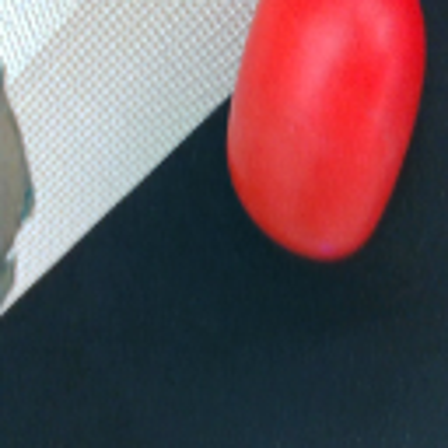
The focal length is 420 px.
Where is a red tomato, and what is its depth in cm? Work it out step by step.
Location: (327, 103)
Edge pixels: (236, 97), (406, 140)
Size in pixels = sqrt((406 - 236)^2 + (140 - 97)^2) = 175 px
Real size: about 4.2 cm
Distance = focal length * real size / size in pixels = 420 * 4.2 / 175 = 10.1 cm
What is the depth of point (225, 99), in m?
0.141
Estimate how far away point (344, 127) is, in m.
0.101
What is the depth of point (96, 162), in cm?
15.1
